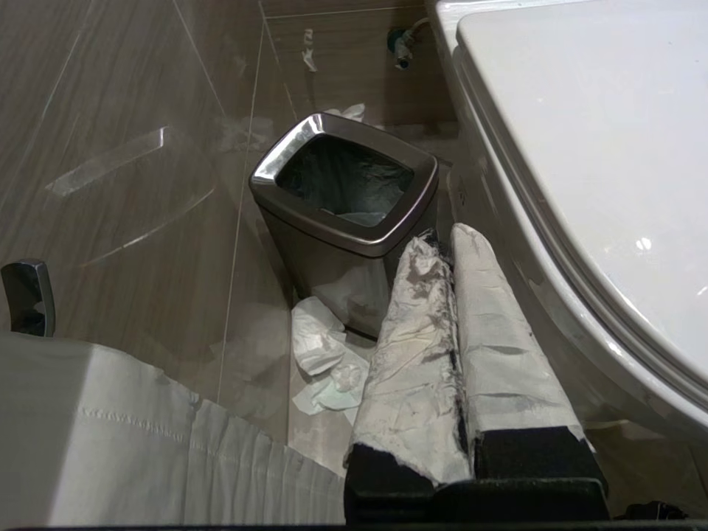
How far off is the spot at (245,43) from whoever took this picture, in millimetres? It's 769 mm away.
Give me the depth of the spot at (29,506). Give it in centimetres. Roughly 15.5 cm from the viewpoint.
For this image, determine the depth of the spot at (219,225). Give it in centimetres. I'd estimate 56.3 cm.
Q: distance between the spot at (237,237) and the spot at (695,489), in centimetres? approx 73.2 cm
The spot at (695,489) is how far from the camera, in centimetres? It's about 64.3 cm away.
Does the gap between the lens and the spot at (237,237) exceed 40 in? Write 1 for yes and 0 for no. 0
